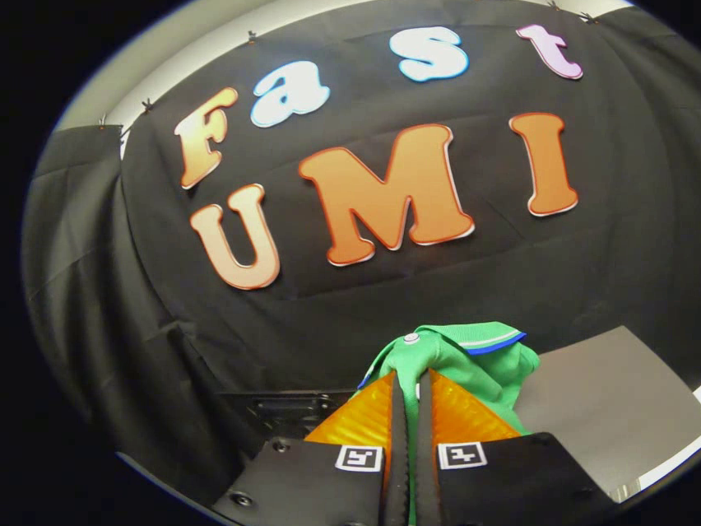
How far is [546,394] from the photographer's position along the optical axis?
431 mm

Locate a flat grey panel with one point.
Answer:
[610,406]

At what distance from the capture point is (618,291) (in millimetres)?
543

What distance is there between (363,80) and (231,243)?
68.5 cm

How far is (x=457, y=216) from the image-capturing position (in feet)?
2.046

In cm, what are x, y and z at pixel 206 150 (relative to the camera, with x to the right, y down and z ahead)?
(-52.7, -42.3, 72.6)

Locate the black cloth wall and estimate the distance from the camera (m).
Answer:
(618,229), 0.491 m

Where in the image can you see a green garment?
[482,364]

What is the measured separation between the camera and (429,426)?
81mm

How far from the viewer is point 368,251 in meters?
0.711

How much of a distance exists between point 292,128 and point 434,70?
43.0 centimetres

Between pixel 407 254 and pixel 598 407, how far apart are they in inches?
26.61

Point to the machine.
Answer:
[290,410]

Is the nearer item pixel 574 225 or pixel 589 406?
pixel 589 406

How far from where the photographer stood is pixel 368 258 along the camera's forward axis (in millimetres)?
720

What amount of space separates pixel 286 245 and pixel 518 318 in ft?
2.435

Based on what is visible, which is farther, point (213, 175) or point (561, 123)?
point (213, 175)

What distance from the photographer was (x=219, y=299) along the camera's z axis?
3.009 ft

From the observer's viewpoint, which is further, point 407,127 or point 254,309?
point 254,309

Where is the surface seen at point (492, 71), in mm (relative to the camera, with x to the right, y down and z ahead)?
(343, -619, 458)

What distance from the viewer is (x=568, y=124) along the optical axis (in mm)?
446
